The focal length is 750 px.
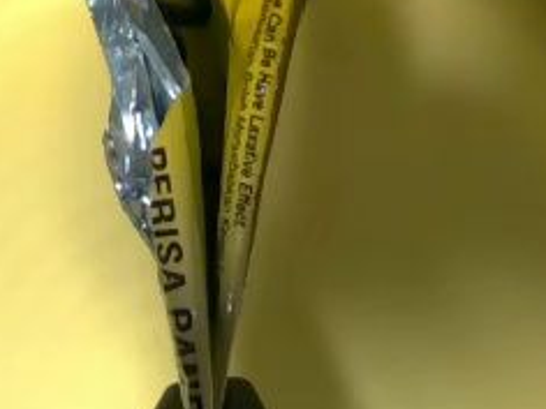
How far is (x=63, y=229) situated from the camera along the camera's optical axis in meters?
0.144

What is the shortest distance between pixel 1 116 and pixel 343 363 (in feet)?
0.269

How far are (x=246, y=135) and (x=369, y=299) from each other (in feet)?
0.218

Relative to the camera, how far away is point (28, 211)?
14.3cm

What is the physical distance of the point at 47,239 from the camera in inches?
5.66

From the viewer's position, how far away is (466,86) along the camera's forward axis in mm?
148

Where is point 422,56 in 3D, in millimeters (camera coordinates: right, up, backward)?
(28, 29, -148)

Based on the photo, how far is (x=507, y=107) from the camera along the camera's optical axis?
14.7 cm

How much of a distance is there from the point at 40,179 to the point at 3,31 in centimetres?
3.0

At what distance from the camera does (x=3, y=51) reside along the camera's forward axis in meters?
0.142

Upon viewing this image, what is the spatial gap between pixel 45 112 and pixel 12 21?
19 mm

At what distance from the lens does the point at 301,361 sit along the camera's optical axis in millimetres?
147

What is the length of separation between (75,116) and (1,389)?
55 mm

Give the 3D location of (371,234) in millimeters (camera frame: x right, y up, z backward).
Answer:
(19, -6, -149)

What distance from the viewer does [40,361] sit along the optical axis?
0.144 metres

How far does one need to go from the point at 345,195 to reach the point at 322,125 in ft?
0.047

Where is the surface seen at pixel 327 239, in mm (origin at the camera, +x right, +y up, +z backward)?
(10, -7, -148)

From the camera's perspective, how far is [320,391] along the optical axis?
0.484ft
